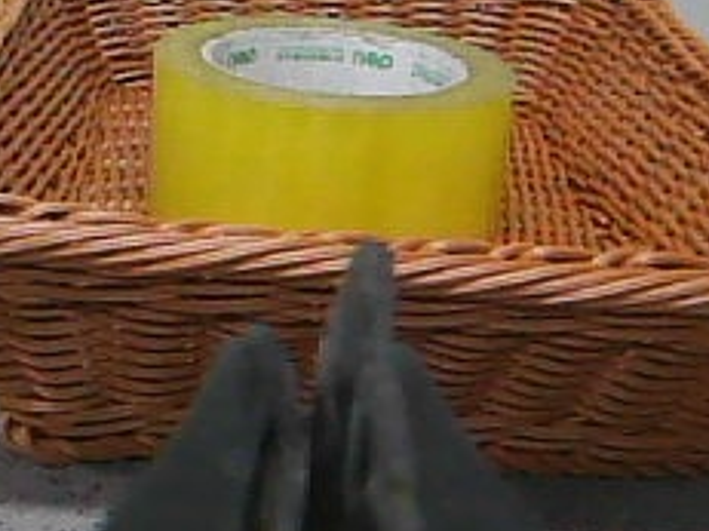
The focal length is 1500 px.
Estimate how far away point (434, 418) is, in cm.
10.1
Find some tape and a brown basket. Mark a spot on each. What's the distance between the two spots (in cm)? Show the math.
Tape: at (290, 121), depth ≈ 40.9 cm
Brown basket: at (692, 268), depth ≈ 31.1 cm
Difference across the image ≈ 9.1 cm
Depth difference = 40.9 − 31.1 = 9.8 cm
Distance = √(difference across the image² + depth difference²) = √(9.1² + 9.8²) = 13.4 cm
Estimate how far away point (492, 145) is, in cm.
44.0
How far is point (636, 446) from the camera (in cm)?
34.7
